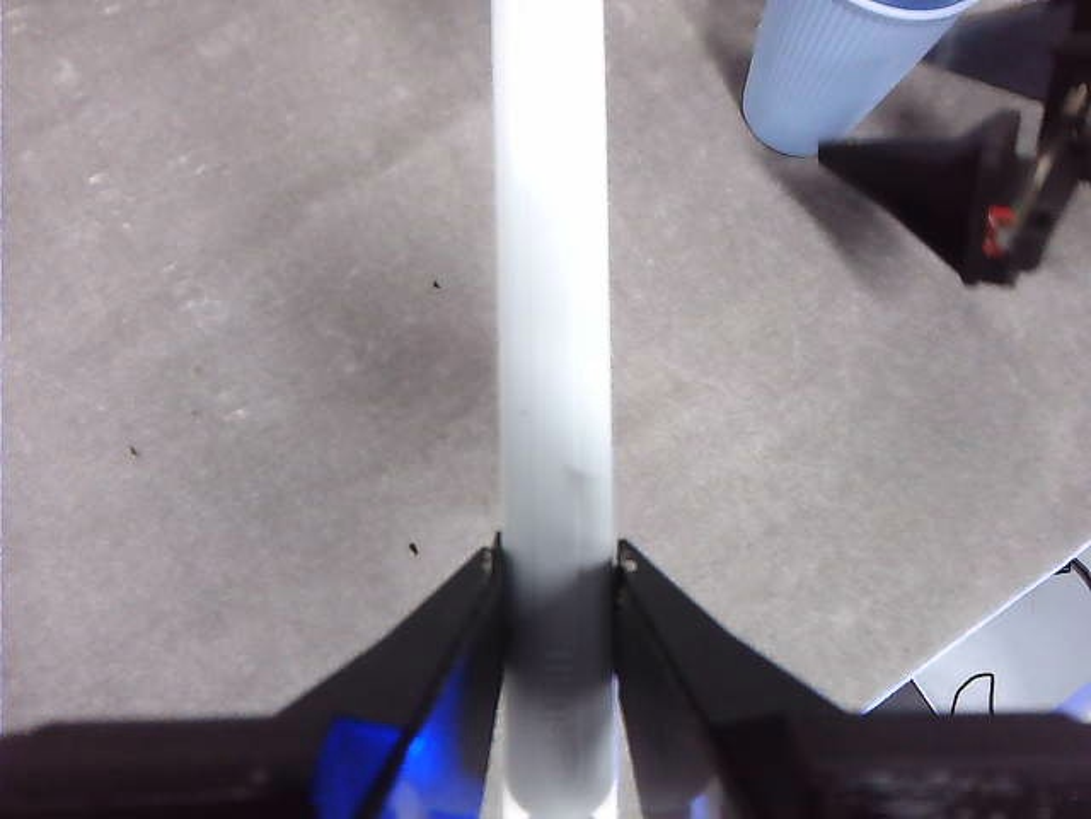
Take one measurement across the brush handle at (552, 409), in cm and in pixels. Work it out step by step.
Physical size: about 1.8 cm
Edges: (497, 410), (611, 408)
Size in the image = sqrt((611 - 497)^2 + (410 - 408)^2) = 114 px
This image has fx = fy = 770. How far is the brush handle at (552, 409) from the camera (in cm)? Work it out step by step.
Depth = focal length * physical size / size in the image = 770 * 1.8 / 114 = 12.2 cm
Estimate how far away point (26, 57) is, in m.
0.38
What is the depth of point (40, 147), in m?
0.37
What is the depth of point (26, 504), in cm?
31.8
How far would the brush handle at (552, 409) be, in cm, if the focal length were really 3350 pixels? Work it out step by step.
Depth = focal length * physical size / size in the image = 3350 * 1.8 / 114 = 52.9 cm
